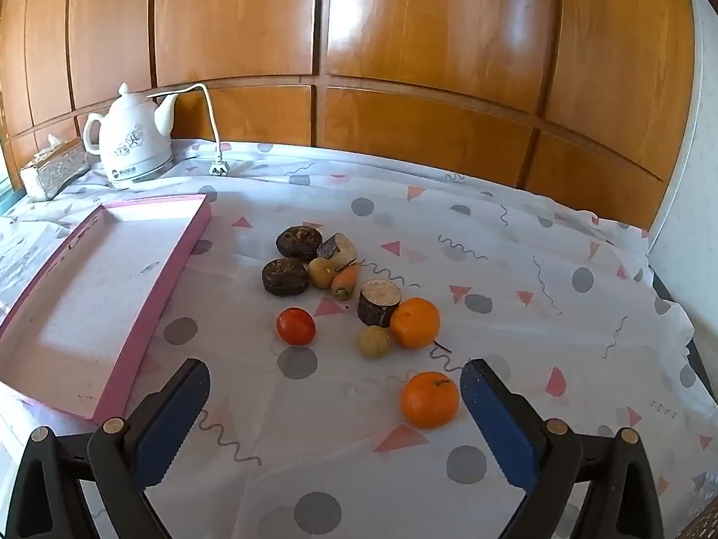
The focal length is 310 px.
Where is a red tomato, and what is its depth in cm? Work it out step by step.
Pixel: (295, 326)
Edge pixels: (289, 308), (301, 346)
Size in pixels = √((301 − 289)² + (346 − 308)²) = 40 px
Physical size ≈ 3.1 cm
Distance from the camera = focal length × physical size ÷ size in pixels = 310 × 3.1 ÷ 40 = 24.0 cm
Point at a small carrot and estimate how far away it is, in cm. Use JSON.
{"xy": [345, 280], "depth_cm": 28.3}
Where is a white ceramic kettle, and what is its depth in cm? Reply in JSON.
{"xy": [135, 144], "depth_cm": 43.7}
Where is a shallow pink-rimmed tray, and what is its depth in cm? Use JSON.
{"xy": [182, 246], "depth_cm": 29.0}
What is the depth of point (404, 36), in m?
0.38
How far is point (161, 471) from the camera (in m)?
0.06
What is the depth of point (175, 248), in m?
0.27
